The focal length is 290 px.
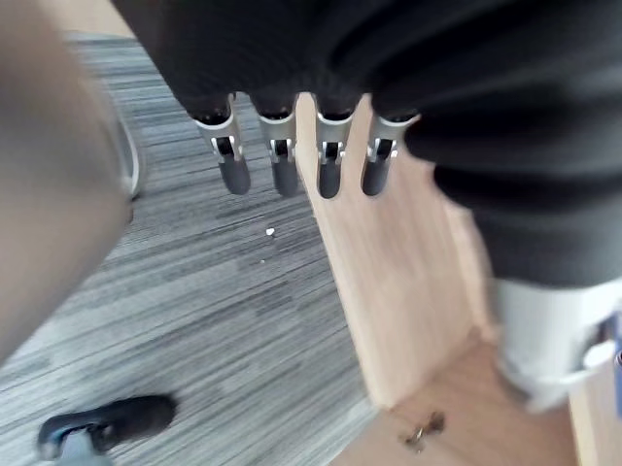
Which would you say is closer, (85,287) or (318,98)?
(318,98)

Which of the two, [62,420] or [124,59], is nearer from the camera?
[62,420]

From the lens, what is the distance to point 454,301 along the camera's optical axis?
0.798 m

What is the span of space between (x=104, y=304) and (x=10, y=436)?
0.714 ft

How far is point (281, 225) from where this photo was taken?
2.135 feet

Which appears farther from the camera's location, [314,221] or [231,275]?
[314,221]

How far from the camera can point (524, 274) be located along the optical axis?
0.057 metres

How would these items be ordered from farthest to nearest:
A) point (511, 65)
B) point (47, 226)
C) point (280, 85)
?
point (47, 226) → point (280, 85) → point (511, 65)

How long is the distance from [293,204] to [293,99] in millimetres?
566

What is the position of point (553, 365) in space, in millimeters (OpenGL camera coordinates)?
(49, -26, -61)

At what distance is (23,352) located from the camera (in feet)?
1.417

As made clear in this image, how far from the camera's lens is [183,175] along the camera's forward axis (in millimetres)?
562

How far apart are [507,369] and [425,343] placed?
0.741 meters

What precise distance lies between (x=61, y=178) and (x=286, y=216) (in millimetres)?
505

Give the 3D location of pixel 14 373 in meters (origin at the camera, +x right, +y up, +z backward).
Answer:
(-0.448, -0.195, -0.425)

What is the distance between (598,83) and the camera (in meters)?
0.038

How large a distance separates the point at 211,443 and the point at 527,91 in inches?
27.04

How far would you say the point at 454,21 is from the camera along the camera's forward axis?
3.9cm

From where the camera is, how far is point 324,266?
2.283 ft

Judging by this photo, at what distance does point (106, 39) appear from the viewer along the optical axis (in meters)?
0.519

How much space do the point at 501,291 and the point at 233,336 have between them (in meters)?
0.587

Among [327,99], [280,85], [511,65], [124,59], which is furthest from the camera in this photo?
[124,59]

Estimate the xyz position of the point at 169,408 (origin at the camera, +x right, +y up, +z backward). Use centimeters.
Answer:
(-26.4, -29.6, -52.0)
